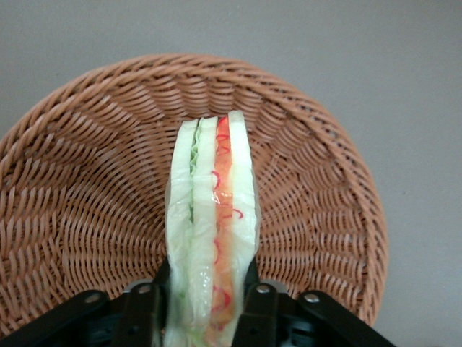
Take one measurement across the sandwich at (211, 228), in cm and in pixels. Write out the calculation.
Physical size ≈ 4.7 cm
Edges: (166, 228), (259, 229)
Apparent size = √((259 - 166)² + (229 - 228)²) = 93 px
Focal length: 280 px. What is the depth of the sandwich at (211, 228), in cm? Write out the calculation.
Distance = focal length × physical size / apparent size = 280 × 4.7 / 93 = 14.2 cm
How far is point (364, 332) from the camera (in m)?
0.090
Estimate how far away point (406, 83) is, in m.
0.254
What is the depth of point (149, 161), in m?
0.228
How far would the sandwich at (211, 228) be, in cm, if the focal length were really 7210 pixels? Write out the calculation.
Distance = focal length × physical size / apparent size = 7210 × 4.7 / 93 = 364.4 cm
